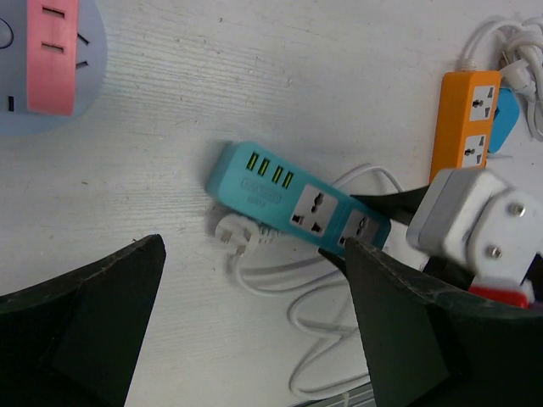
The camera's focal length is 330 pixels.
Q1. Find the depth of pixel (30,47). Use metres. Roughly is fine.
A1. 0.12 m

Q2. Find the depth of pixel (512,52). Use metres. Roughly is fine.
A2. 0.35 m

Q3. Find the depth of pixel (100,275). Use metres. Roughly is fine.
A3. 0.10 m

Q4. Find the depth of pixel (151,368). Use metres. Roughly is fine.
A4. 0.29 m

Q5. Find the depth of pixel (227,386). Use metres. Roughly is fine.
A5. 0.34 m

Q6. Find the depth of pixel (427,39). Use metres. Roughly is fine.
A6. 0.32 m

